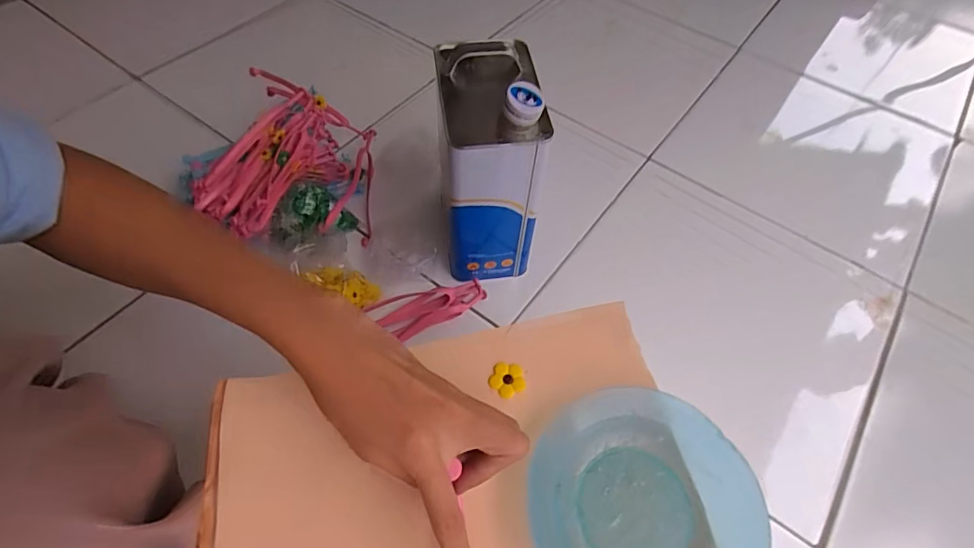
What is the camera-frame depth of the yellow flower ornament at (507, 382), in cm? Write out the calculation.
Edge pixels: (487, 380), (525, 380)
Actual size across the view ≈ 2.5 cm
Apparent size = 525 - 487 = 38 px
Focal length ≈ 490 px
Depth = focal length · actual size / apparent size = 490 · 2.5 / 38 = 32.2 cm
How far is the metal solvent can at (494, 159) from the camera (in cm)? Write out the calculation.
Edge pixels: (489, 40), (503, 279)
Actual size across the view ≈ 28.9 cm
Apparent size = √((503 - 489)² + (279 - 40)²) = 239 px
Depth = focal length · actual size / apparent size = 490 · 28.9 / 239 = 59.3 cm
